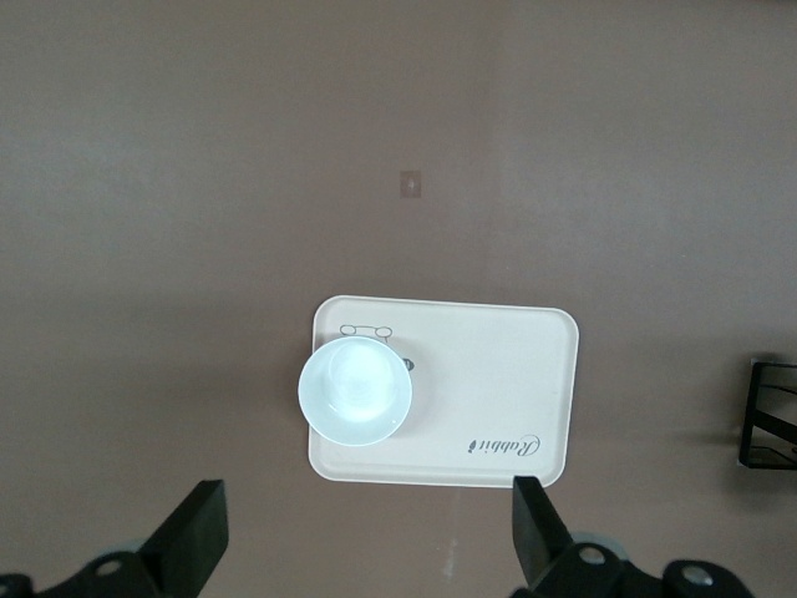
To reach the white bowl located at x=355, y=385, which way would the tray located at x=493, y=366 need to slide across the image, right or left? left
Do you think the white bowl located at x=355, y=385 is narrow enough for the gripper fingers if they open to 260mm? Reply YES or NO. YES
